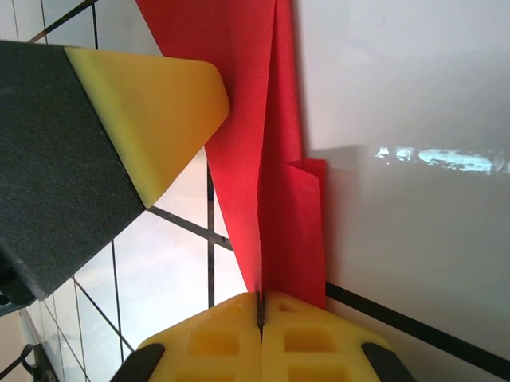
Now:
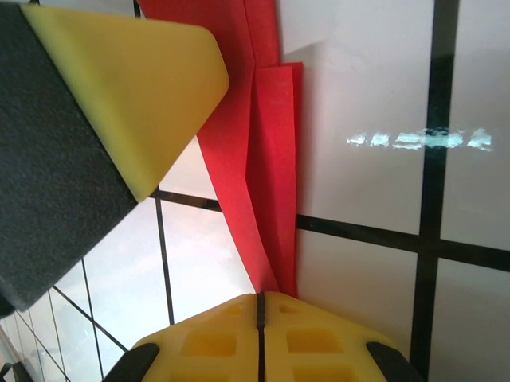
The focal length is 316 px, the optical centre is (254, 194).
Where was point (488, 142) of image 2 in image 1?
out of view
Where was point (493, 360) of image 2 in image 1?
out of view
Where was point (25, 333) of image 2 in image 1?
[47, 320]
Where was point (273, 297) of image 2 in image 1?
on the gripper
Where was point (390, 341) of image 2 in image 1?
on the gripper
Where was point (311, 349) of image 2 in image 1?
on the gripper
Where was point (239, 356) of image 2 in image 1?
on the gripper
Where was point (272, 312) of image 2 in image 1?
on the gripper
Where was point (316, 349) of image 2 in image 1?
on the gripper
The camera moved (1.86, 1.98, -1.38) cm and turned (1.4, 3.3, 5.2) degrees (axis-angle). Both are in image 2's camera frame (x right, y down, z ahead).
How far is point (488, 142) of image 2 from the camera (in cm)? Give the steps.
Match in image 1: out of view, so can't triangulate
Depth by eye ~ 5.5 cm
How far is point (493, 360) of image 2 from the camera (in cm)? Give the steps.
Match in image 1: out of view, so can't triangulate
Depth by eye ~ 6.0 cm
